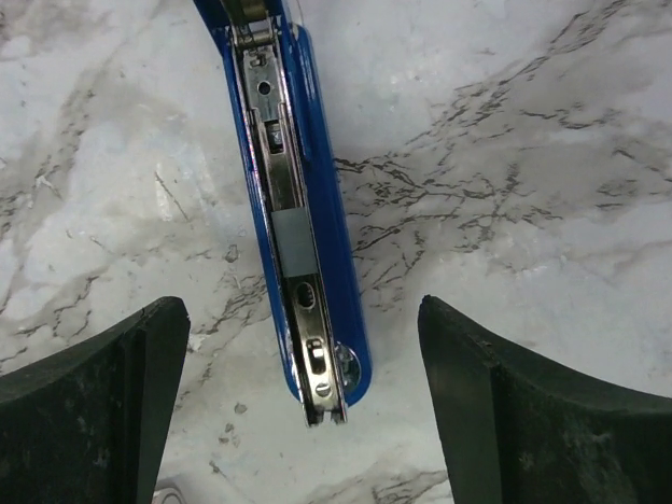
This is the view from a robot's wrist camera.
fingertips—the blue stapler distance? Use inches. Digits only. 3.3
